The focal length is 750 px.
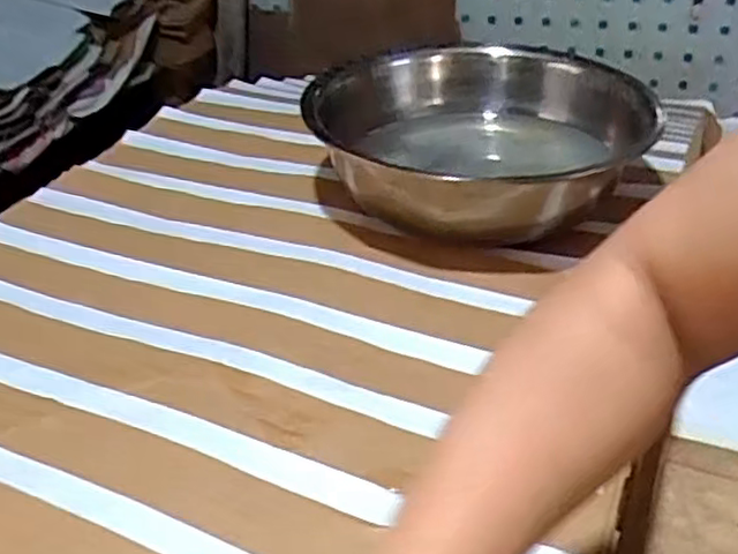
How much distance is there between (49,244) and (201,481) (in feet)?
1.251

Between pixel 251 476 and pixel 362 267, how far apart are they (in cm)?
26.0

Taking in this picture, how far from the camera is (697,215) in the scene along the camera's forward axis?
0.969 ft

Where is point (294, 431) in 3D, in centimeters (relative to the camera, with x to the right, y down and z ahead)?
(-5.4, 11.2, 54.4)

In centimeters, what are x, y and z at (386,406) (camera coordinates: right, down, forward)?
(1.4, 9.9, 56.8)

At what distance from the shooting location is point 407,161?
0.864 m

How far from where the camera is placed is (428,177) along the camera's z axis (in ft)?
2.154

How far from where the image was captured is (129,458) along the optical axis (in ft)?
1.735

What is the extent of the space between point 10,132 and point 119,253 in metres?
1.213

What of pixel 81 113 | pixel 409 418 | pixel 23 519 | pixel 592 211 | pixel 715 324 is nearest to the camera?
pixel 715 324

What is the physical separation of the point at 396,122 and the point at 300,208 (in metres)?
0.194

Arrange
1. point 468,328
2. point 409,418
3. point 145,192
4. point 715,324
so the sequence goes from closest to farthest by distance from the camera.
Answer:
point 715,324 → point 409,418 → point 468,328 → point 145,192

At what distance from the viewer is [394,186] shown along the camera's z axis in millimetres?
693

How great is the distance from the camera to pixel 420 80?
91.7 cm

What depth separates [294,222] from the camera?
2.607 feet

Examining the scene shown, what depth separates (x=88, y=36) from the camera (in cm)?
202.3

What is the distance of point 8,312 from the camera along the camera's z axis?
26.95 inches

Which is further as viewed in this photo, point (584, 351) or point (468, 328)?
point (468, 328)

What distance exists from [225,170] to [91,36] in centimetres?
134.1

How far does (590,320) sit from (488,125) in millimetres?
650

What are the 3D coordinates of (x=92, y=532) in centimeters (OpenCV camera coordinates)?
(-17.6, 16.3, 47.6)

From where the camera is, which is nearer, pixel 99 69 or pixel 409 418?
pixel 409 418

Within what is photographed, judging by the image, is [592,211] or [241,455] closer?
[241,455]
